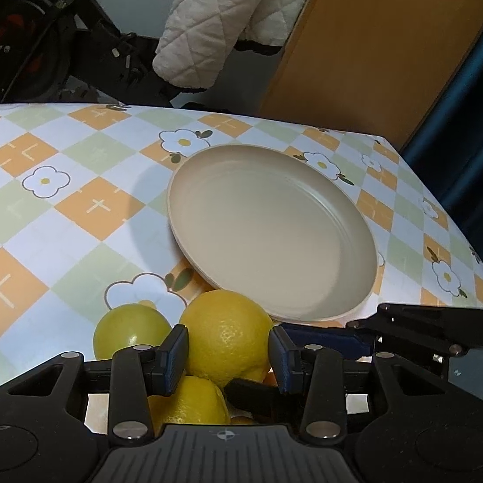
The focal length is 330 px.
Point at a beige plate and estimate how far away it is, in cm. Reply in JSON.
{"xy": [267, 229], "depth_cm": 29.1}
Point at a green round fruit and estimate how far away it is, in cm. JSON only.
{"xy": [130, 324], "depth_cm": 16.0}
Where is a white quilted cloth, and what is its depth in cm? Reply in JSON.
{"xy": [225, 1], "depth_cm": 53.5}
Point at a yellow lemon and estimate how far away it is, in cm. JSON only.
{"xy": [228, 326], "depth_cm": 16.3}
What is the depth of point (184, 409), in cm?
13.4
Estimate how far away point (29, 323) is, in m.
0.181
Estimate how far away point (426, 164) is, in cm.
58.4
